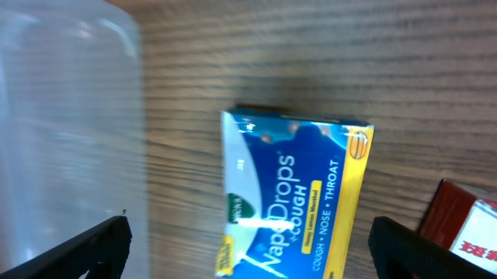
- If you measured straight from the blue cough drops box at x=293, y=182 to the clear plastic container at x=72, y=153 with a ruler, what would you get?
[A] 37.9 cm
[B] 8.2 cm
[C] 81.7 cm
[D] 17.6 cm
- D
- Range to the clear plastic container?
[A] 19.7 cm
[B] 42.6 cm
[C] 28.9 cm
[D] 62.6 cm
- A
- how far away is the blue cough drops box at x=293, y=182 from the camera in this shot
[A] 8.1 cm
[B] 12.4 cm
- B
